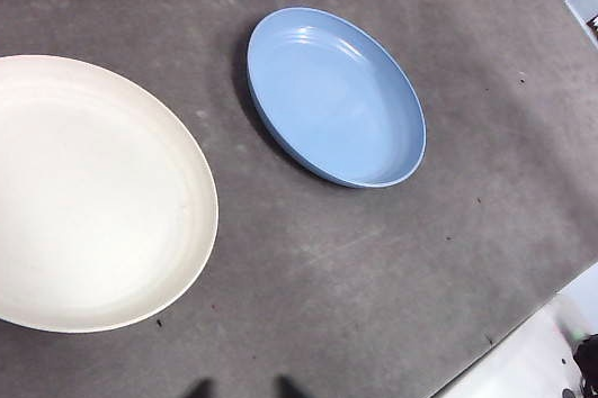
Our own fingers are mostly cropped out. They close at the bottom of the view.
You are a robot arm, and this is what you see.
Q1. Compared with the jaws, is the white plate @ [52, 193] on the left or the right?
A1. Left, judging by the image.

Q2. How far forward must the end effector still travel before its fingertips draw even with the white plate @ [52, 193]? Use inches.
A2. Approx. 9.4in.

